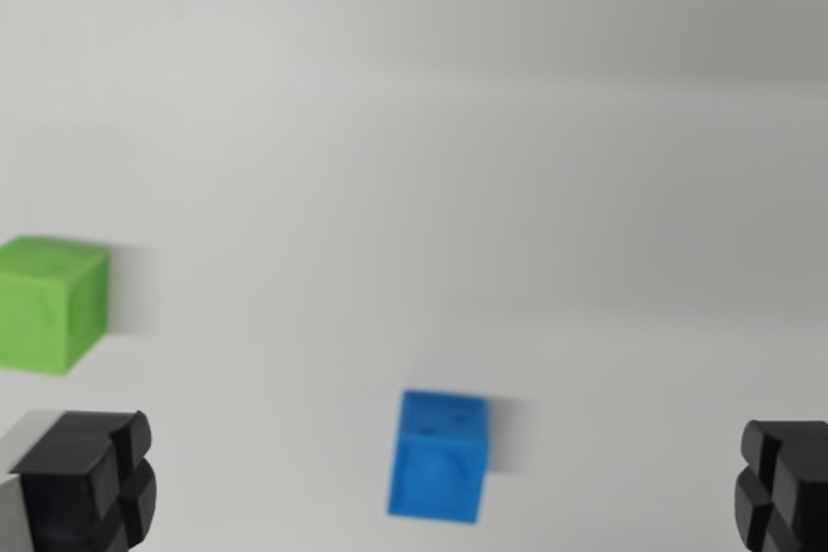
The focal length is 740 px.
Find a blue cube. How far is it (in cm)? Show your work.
Location: (441, 457)
Edge pixels: (433, 518), (447, 395)
Span in pixels = √((447 − 433)² + (518 − 395)²) = 124 px
Actual span ≈ 7.3 cm
Distance from the camera = focal length × actual span ÷ span in pixels = 740 × 7.3 ÷ 124 = 43.6 cm
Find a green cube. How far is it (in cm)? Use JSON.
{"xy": [43, 303], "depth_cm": 39.0}
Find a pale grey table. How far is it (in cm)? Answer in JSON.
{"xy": [567, 151], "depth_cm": 42.6}
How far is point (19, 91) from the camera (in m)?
0.409
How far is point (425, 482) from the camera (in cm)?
42.7
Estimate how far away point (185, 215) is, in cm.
43.1
